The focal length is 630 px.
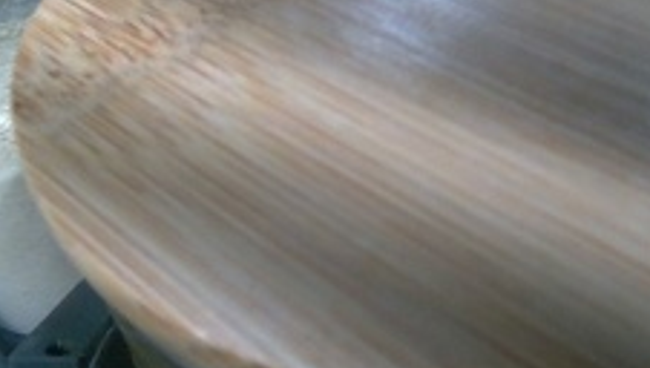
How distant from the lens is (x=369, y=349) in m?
0.033

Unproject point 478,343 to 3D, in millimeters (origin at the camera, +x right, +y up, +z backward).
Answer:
(8, -9, -33)

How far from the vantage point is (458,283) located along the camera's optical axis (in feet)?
0.116

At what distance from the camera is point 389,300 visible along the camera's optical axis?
3.5cm

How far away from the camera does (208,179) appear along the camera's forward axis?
0.040 metres

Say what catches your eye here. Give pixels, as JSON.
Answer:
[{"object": "jar", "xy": [467, 225]}]

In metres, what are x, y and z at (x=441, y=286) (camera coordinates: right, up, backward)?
(0.007, -0.006, -0.035)

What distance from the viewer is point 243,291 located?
35 mm

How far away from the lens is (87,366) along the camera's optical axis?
6.7 cm

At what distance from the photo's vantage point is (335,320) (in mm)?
34

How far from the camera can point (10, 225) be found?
80mm
